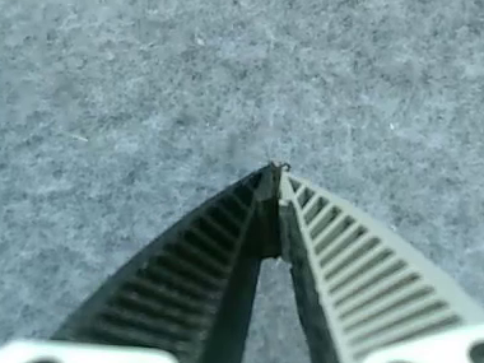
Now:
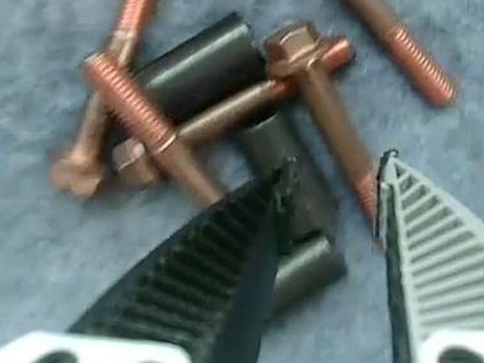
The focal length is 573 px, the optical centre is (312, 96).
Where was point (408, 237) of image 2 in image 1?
on the gripper
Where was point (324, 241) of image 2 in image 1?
out of view
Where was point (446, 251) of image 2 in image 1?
on the gripper
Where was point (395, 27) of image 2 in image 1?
out of view
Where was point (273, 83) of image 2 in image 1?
out of view
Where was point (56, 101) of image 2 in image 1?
out of view
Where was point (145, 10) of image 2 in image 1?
out of view
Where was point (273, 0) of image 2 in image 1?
out of view
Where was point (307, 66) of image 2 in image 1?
out of view
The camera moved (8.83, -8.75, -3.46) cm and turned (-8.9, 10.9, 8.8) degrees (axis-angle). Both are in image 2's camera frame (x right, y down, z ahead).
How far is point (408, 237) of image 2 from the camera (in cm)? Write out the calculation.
Same point in image 1: it moves with the camera, so can't triangulate
Depth ~ 10.3 cm
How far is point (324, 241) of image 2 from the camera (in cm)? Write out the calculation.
Same point in image 1: out of view, so can't triangulate
Depth ~ 17.0 cm
